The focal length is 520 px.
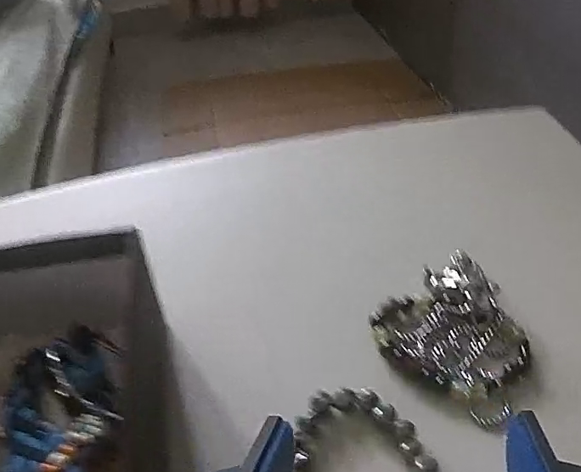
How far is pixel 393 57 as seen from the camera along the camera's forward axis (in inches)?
57.93

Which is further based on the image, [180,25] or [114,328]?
[180,25]

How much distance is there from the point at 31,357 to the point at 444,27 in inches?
48.53

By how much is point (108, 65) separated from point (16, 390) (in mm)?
1532

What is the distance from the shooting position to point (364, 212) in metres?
0.294

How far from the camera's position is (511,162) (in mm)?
324

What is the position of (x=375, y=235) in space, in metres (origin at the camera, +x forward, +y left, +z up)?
(0.279, -0.046, 0.000)

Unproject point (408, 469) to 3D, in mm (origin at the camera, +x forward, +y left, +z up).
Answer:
(184, -44, -91)

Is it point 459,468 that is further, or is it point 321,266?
point 321,266

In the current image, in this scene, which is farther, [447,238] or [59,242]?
[447,238]

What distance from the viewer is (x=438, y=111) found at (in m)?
1.233

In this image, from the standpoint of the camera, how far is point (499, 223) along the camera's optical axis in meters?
0.282

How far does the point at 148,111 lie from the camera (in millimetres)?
1287

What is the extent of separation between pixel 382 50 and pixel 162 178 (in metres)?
1.343

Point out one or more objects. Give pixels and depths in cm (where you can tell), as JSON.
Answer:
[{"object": "black open box", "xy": [153, 319]}, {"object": "white table", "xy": [318, 217], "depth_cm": 29.2}]

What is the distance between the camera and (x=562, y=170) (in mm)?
316

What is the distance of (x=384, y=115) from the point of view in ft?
4.012

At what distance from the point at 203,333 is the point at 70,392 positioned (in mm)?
75
